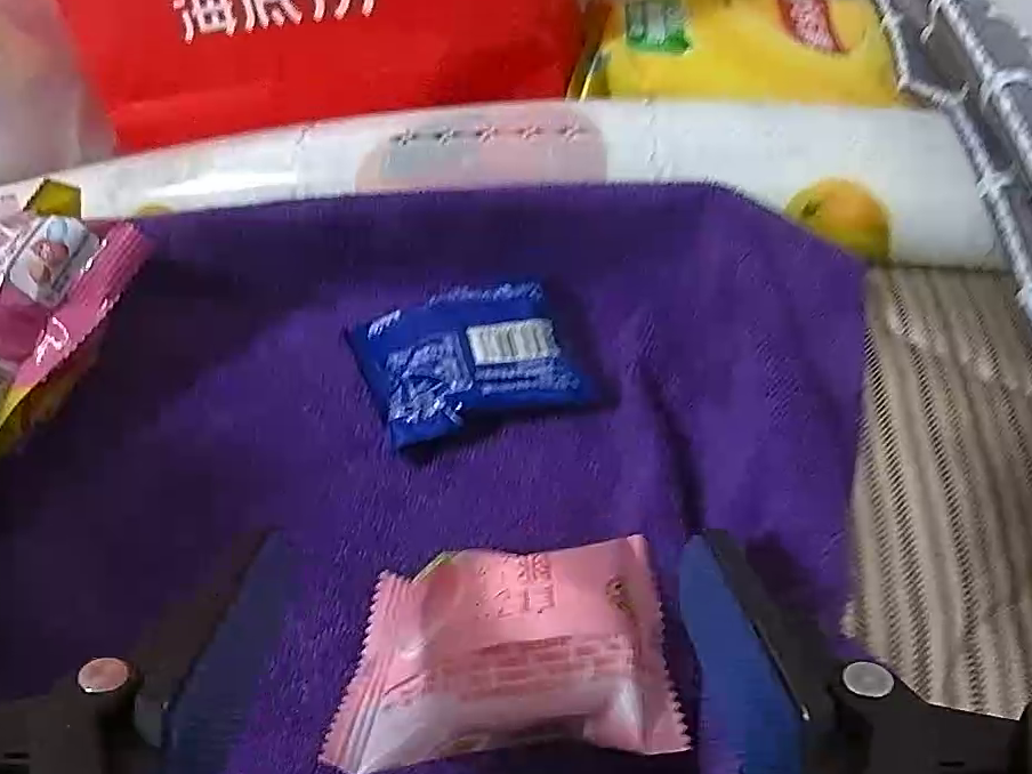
Nudge the yellow pack located at (709, 34) a little leftward in the picture: are the blue packet located at (486, 348) and the yellow pack located at (709, 34) then further apart or closer together? closer together
If the yellow pack located at (709, 34) were nudged slightly rightward in the image, would it get farther sideways from the blue packet located at (486, 348)? yes
If the items were listed from top to bottom as they appear in the image, would the blue packet located at (486, 348) come after the yellow pack located at (709, 34)? yes
Suppose you tipped the photo onto its side so its top edge faced right. Which of the yellow pack located at (709, 34) or the blue packet located at (486, 348) would sit nearer the right edge? the yellow pack
